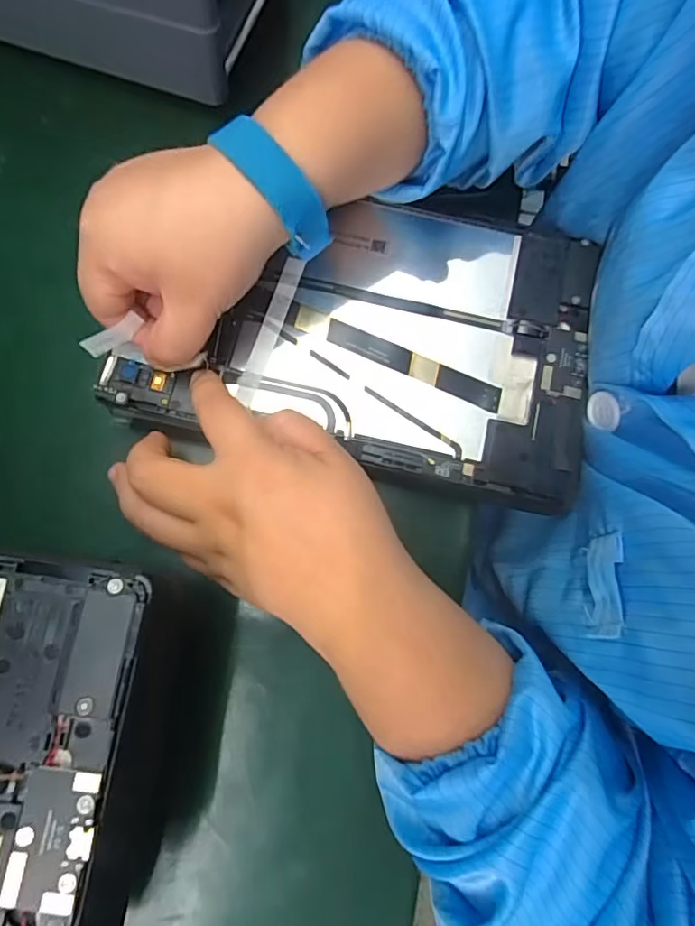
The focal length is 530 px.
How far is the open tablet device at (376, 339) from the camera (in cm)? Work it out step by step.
Opposite edges: (103, 361), (579, 465)
True size: about 25.3 cm
Apparent size = sqrt((579 - 103)^2 + (465 - 361)^2) = 487 px
Distance = focal length * true size / apparent size = 530 * 25.3 / 487 = 27.5 cm
